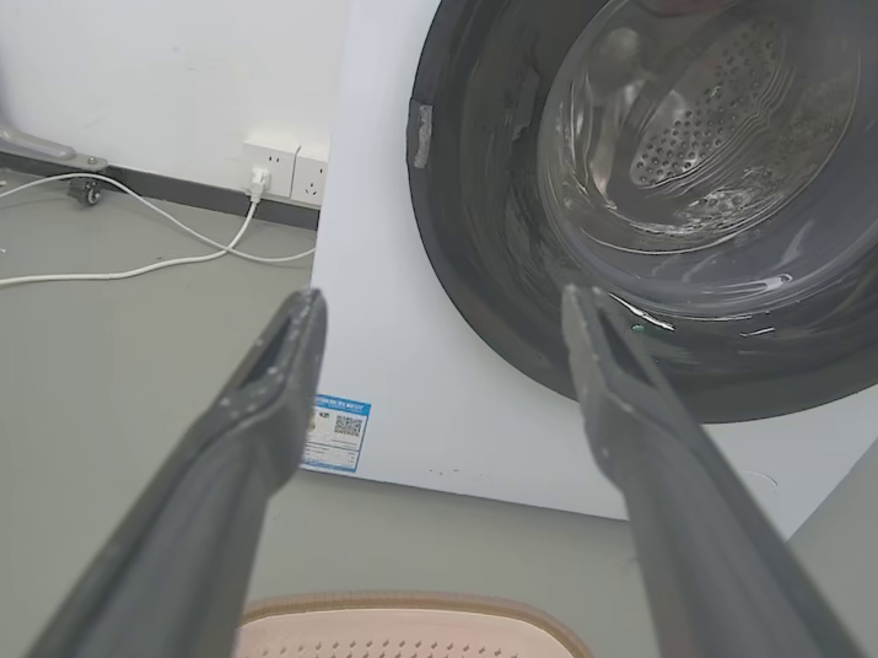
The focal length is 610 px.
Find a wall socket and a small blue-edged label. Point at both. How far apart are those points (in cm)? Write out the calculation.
Wall socket: pixel (301, 194), depth ≈ 120.0 cm
Small blue-edged label: pixel (334, 442), depth ≈ 66.9 cm
Offset in the image plane ≈ 38.1 cm
Depth offset = 120.0 − 66.9 = 53.1 cm
Total distance = √(offset in the image plane² + depth offset²) = √(38.1² + 53.1²) = 65.4 cm
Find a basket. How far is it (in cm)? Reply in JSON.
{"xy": [329, 648], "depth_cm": 46.7}
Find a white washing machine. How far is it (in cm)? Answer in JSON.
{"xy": [743, 68], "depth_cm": 47.8}
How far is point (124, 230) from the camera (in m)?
1.100
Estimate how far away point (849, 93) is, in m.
0.473
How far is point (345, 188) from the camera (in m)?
0.497
